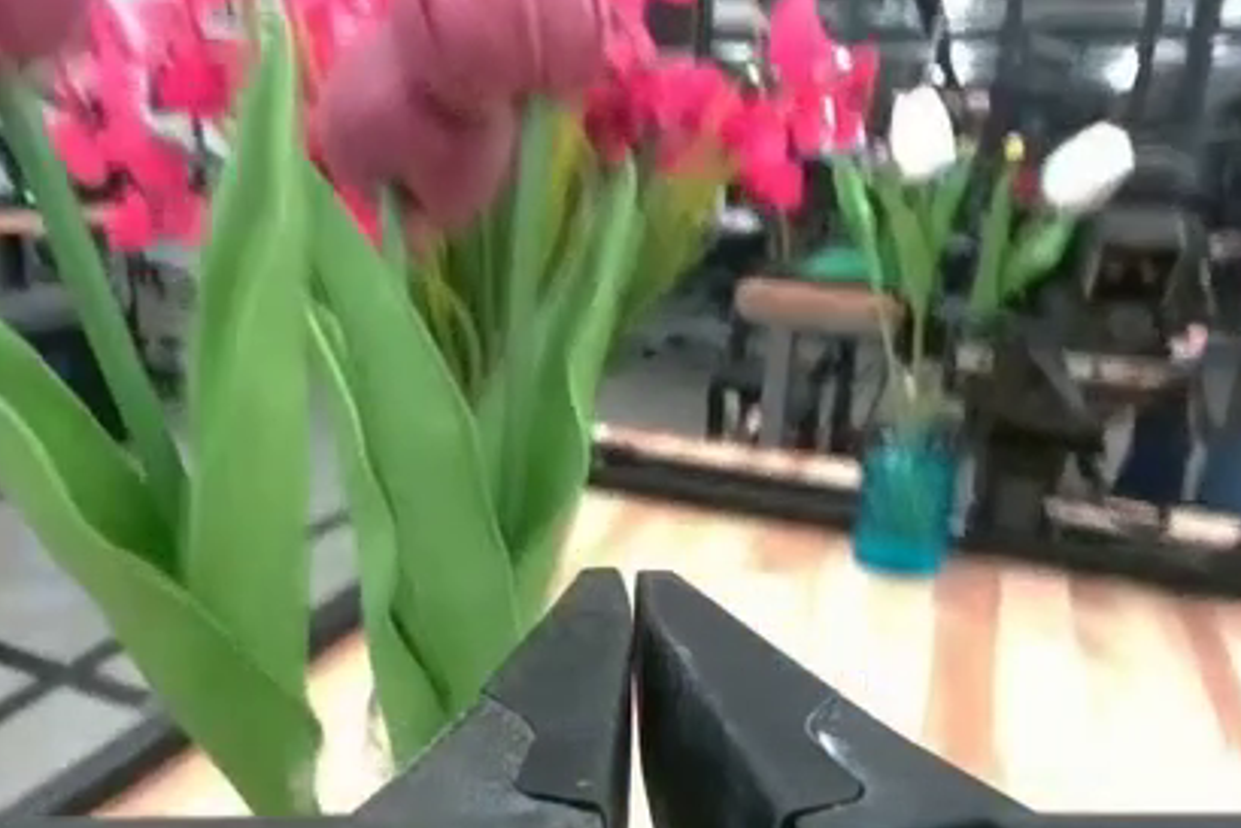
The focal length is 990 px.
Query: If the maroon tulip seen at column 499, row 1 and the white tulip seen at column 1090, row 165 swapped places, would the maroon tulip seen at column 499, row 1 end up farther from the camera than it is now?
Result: Yes
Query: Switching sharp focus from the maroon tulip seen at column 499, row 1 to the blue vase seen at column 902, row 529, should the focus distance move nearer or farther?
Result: Farther
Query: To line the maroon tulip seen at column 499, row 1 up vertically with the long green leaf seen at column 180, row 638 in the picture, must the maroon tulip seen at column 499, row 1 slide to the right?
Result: No
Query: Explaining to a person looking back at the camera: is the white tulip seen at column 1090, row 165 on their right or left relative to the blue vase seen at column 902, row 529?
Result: Left
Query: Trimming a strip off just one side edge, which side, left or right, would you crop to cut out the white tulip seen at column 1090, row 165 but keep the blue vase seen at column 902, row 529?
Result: Right
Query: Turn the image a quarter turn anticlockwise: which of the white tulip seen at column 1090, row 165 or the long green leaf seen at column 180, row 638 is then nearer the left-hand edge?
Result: The white tulip
